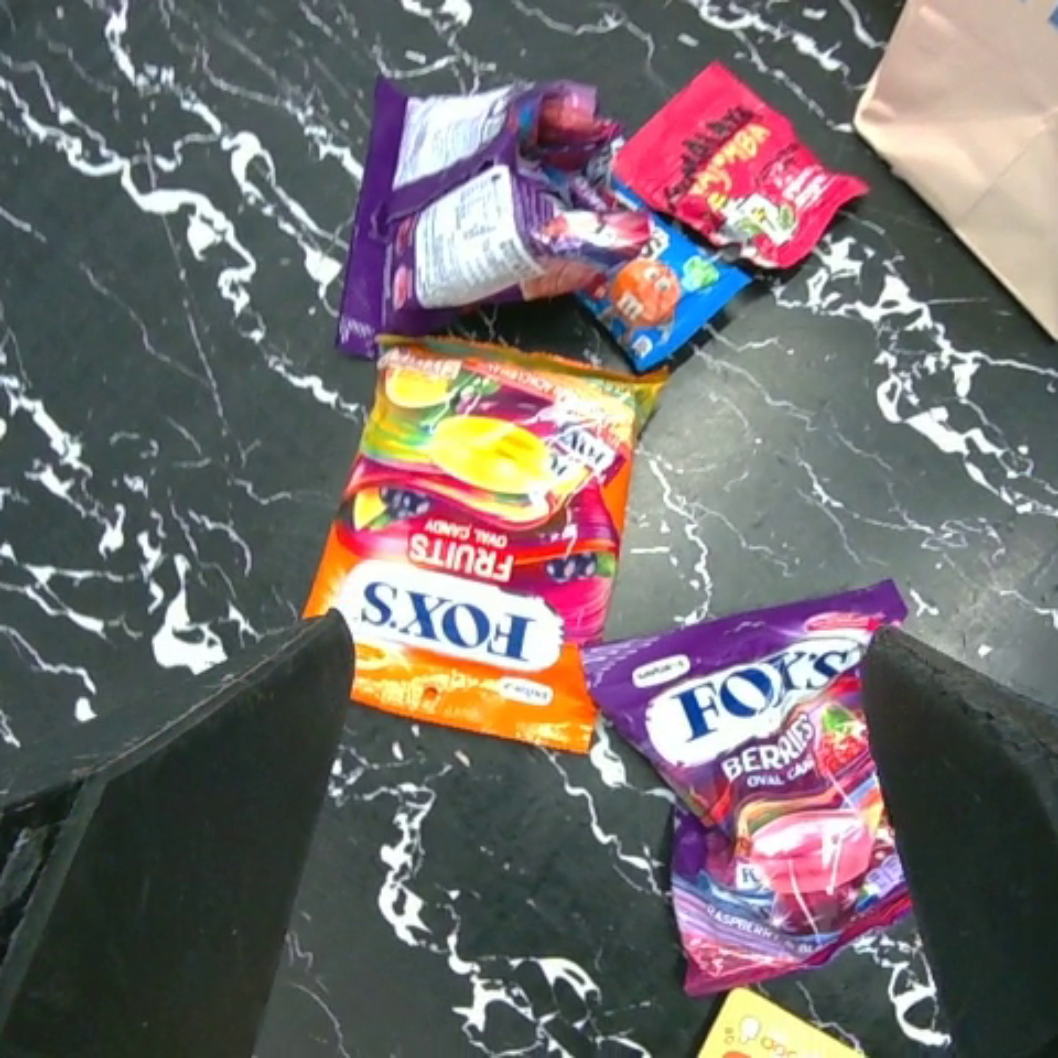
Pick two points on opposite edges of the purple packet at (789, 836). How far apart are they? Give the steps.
Physical span ≈ 14.2 cm
Endpoints: (740, 616), (819, 965)
Apparent span = √((819 - 740)² + (965 - 616)²) = 358 px
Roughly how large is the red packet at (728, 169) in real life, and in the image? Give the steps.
Physical span ≈ 10.3 cm
Endpoints: (659, 113), (816, 242)
Apparent span = √((816 - 659)² + (242 - 113)²) = 203 px
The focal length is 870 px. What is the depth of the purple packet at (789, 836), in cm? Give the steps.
Depth = focal length · physical span / apparent span = 870 · 14.2 / 358 = 34.5 cm
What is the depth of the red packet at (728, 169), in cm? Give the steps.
Depth = focal length · physical span / apparent span = 870 · 10.3 / 203 = 44.1 cm
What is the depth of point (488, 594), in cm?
36.9
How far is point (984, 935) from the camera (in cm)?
9.8
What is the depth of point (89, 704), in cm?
37.6
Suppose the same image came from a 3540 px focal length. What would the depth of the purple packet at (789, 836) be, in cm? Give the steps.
Depth = focal length · physical span / apparent span = 3540 · 14.2 / 358 = 140.4 cm
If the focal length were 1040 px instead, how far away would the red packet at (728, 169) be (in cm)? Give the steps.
Depth = focal length · physical span / apparent span = 1040 · 10.3 / 203 = 52.8 cm
